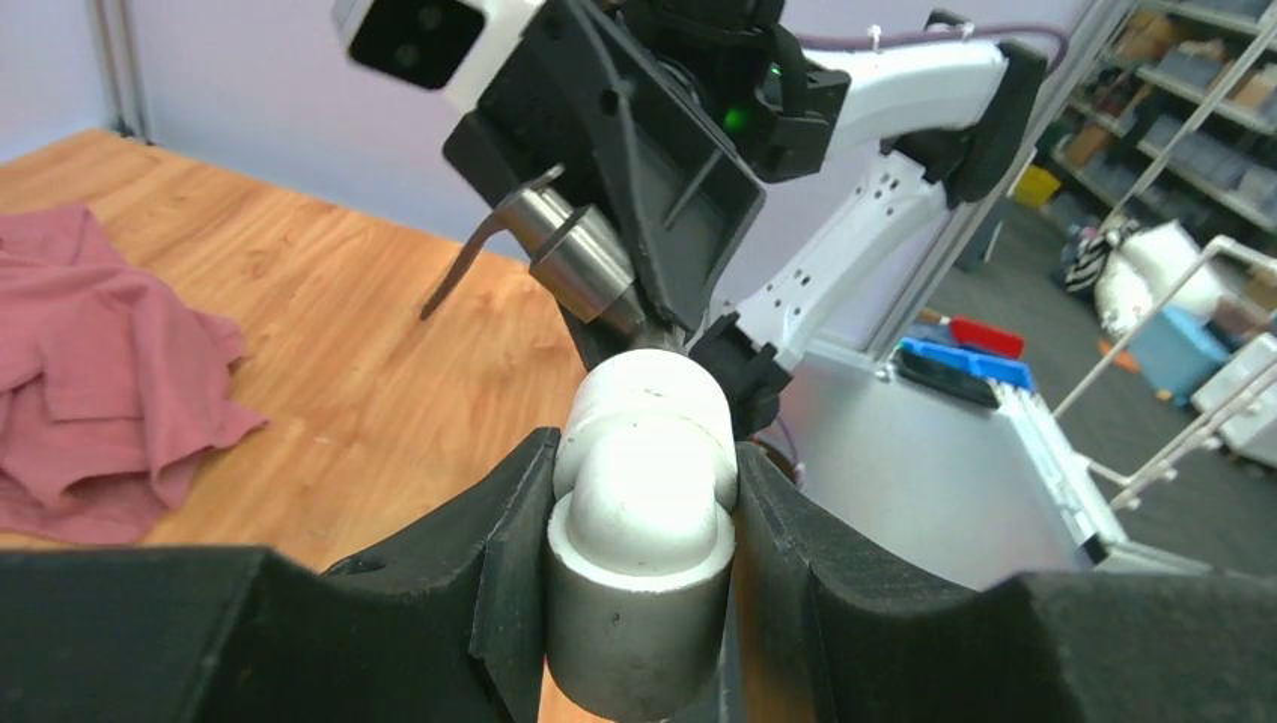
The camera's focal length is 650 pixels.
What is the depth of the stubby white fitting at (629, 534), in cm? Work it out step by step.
Actual span ≈ 3.1 cm
Opposite edges: (548, 532), (732, 538)
Apparent span = √((732 - 548)² + (538 - 532)²) = 184 px
Depth = focal length × actual span / apparent span = 650 × 3.1 / 184 = 11.0 cm
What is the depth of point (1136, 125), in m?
4.35
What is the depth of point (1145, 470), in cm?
236.6
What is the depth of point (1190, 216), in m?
3.88
